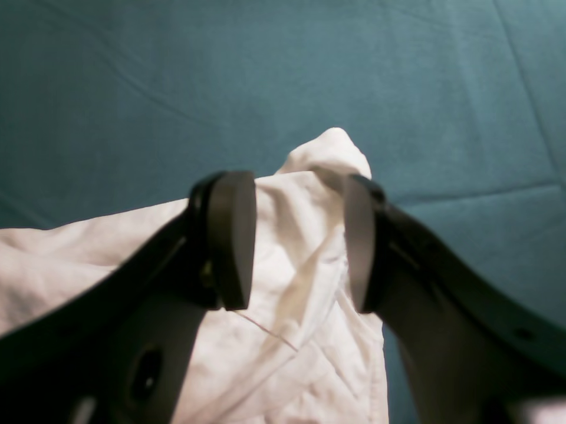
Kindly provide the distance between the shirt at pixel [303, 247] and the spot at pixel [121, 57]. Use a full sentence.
The distance from the shirt at pixel [303, 247] to the spot at pixel [121, 57] is 209 mm.

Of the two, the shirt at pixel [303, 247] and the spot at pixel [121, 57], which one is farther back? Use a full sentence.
When the shirt at pixel [303, 247] and the spot at pixel [121, 57] are compared by camera distance, the farther is the spot at pixel [121, 57].

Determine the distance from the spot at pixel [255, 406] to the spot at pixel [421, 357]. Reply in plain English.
Straight-line distance, the spot at pixel [255, 406] to the spot at pixel [421, 357]: 147 mm.

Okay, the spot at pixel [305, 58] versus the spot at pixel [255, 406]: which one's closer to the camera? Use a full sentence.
Between the spot at pixel [305, 58] and the spot at pixel [255, 406], the one closer to the camera is the spot at pixel [255, 406].

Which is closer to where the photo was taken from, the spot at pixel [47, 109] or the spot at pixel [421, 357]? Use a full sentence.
In the depth comparison of the spot at pixel [47, 109] and the spot at pixel [421, 357], the closer one is the spot at pixel [421, 357].

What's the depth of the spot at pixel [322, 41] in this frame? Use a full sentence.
The range from the camera to the spot at pixel [322, 41] is 284 mm.

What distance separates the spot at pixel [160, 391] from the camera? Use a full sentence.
The estimated depth of the spot at pixel [160, 391] from the camera is 75 mm.

